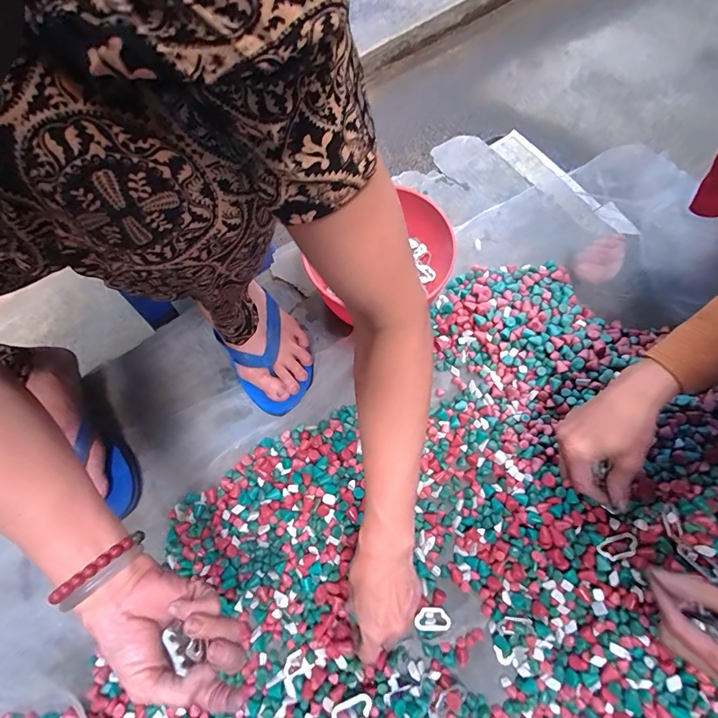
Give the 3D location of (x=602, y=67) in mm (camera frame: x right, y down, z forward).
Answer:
(571, -685, 922)

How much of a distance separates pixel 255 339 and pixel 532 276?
396 mm

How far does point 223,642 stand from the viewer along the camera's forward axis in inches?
11.99

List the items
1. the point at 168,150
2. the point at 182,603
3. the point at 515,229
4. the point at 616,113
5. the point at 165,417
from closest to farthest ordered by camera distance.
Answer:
the point at 168,150, the point at 182,603, the point at 165,417, the point at 515,229, the point at 616,113

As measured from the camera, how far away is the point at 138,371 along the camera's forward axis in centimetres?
54.2

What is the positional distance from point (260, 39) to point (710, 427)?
0.57 meters

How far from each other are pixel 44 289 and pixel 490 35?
112.8 centimetres

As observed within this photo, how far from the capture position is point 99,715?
0.41m

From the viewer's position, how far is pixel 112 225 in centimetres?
15.6

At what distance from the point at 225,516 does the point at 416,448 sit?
276mm

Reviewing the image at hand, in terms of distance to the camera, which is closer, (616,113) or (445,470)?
(445,470)

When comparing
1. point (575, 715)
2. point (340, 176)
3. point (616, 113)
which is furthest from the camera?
point (616, 113)

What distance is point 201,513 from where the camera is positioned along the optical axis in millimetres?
475

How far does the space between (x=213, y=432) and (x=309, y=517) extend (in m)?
0.17

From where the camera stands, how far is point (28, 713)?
0.42 meters

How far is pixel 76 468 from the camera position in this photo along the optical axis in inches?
12.70

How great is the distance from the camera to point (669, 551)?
1.308 ft

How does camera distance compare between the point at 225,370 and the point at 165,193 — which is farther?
the point at 225,370

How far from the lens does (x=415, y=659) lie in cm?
42.2

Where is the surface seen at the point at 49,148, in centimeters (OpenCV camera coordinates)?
(-10.6, -7.2, 13.5)

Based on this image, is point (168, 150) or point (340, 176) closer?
point (168, 150)

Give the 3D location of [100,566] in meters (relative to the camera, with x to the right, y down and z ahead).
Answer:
(-0.199, 0.159, 0.301)

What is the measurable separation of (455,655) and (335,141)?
1.605 feet
